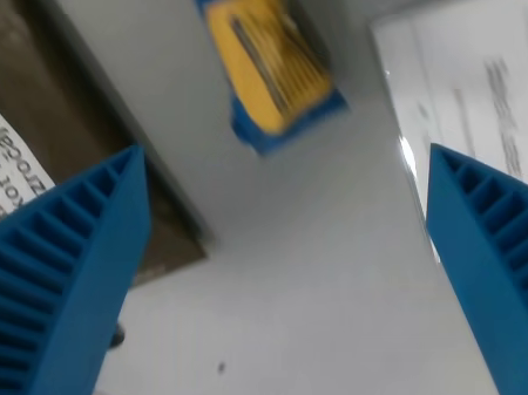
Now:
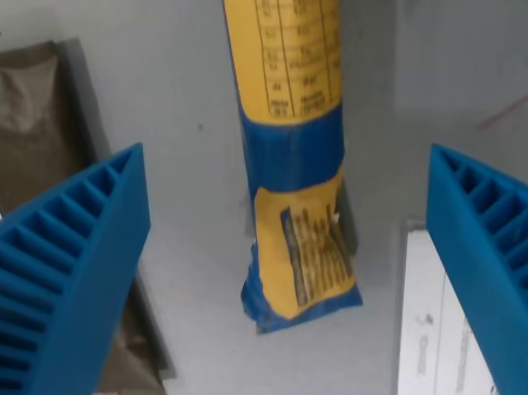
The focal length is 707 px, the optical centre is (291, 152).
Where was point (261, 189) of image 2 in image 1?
[204, 5]
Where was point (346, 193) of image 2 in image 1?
[303, 7]
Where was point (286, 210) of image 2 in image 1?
[235, 19]
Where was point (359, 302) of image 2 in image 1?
[346, 108]
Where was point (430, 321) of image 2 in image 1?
[424, 115]
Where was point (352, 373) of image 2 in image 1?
[371, 187]
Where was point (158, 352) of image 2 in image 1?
[189, 217]
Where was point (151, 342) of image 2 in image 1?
[177, 208]
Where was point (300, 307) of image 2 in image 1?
[285, 117]
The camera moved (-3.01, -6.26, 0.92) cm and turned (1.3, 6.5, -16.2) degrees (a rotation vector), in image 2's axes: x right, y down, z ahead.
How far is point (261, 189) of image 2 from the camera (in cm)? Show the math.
Match in image 1: (204, 5)
Lens distortion: small
Corrected for the turn = (204, 5) rotated by (-1.3, -6.5, 16.2) degrees = (166, -11)
Shift in y = -11 - 189 = -200 px
Pixels from centre = -11 - 152 = -163 px
Depth = (focal length * move down - pixels from centre * move ahead) / shift = (707 * (-6.26) - (-163) * 0.92) / (-200) = (-4425.82 - (-149.96)) / (-200) = -4275.86 / (-200) = 21.4 cm
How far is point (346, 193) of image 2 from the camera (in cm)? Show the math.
Match in image 1: (303, 7)
Lens distortion: small
Corrected for the turn = (303, 7) rotated by (-1.3, -6.5, 16.2) degrees = (262, 21)
Shift in y = 21 - 193 = -172 px
Pixels from centre = 21 - 152 = -131 px
Depth = (focal length * move down - pixels from centre * move ahead) / shift = (707 * (-6.26) - (-131) * 0.92) / (-172) = (-4425.82 - (-120.52)) / (-172) = -4305.3 / (-172) = 25.0 cm
